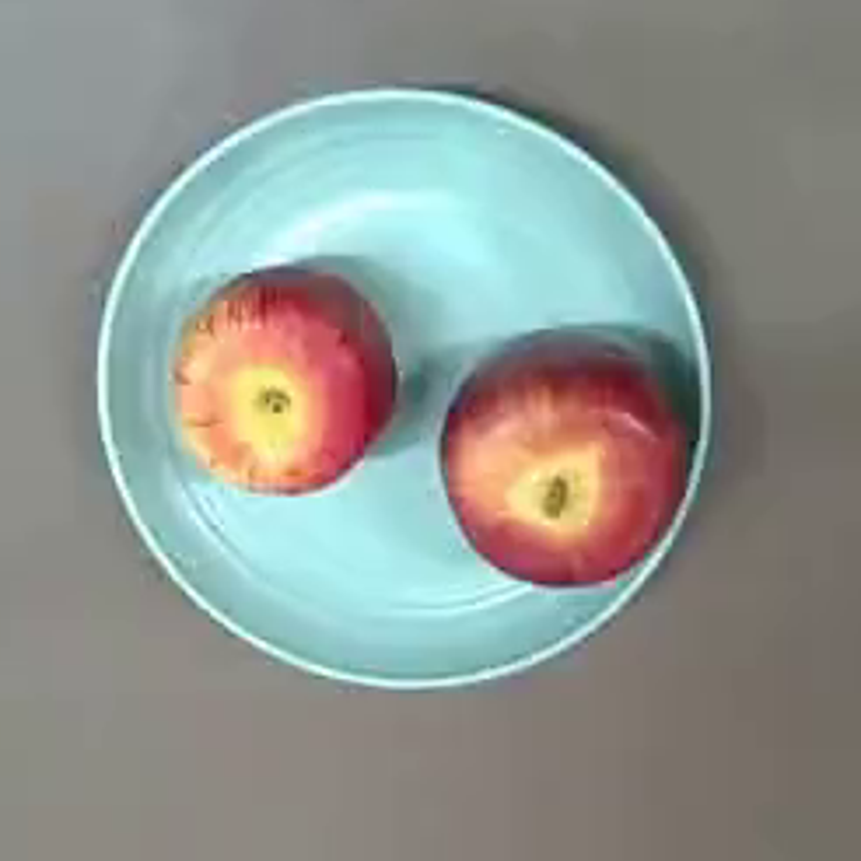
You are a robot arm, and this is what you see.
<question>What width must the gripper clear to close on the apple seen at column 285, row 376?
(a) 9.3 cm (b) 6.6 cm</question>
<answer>(b) 6.6 cm</answer>
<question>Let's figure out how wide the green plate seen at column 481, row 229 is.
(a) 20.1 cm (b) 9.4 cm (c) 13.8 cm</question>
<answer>(a) 20.1 cm</answer>
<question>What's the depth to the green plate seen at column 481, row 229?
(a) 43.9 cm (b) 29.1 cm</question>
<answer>(a) 43.9 cm</answer>
